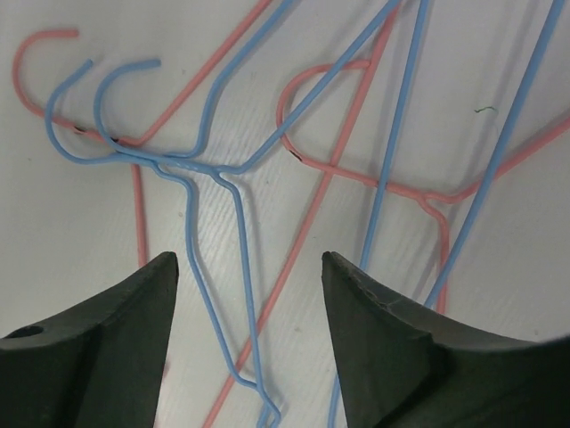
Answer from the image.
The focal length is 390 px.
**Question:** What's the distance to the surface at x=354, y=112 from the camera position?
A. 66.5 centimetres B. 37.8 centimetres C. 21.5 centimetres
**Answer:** C

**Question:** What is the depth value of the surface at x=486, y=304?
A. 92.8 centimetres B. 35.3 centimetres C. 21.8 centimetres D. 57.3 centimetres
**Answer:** C

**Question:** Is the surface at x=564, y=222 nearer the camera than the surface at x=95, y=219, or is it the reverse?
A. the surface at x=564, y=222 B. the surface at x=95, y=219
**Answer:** A

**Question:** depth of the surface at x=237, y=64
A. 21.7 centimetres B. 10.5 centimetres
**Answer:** A

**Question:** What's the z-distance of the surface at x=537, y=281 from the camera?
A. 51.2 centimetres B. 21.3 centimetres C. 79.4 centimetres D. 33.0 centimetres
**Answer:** B

